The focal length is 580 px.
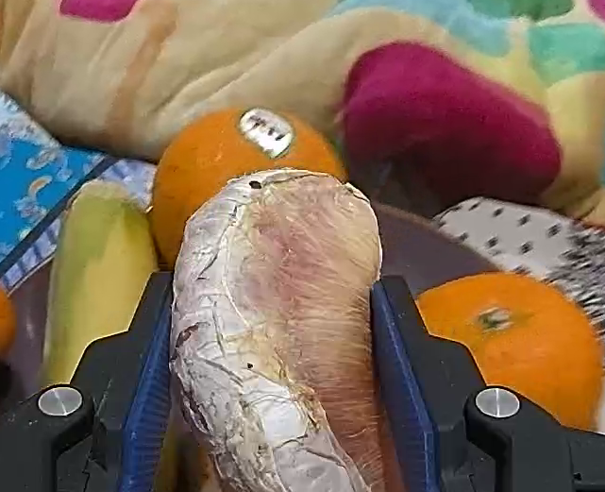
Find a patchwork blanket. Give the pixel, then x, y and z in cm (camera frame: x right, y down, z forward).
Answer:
[478, 35], at (14.0, -16.1, 42.2)

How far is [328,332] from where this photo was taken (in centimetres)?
11.3

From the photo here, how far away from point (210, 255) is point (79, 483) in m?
0.05

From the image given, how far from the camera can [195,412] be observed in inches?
3.82

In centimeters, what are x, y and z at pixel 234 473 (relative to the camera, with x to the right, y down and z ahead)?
(-1.1, 3.8, 9.1)

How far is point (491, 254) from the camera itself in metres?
0.29

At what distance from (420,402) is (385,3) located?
0.36 metres

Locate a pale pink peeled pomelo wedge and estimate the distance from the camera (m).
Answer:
[289, 375], 0.098 m

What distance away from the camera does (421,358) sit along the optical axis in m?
0.10

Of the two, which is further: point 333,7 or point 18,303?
point 333,7

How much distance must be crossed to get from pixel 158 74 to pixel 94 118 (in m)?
0.07

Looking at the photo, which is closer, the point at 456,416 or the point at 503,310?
the point at 456,416

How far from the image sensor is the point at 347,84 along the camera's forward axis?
0.37 m

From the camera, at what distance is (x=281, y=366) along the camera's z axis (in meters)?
0.10

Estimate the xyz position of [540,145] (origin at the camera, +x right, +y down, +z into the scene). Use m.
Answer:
(0.156, -0.061, 0.355)

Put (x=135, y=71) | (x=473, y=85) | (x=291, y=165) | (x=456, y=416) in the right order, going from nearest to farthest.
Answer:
(x=456, y=416)
(x=291, y=165)
(x=473, y=85)
(x=135, y=71)

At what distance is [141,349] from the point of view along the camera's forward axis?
0.10m

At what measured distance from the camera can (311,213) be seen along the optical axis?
0.13m

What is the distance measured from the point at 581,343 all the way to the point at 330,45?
0.30m
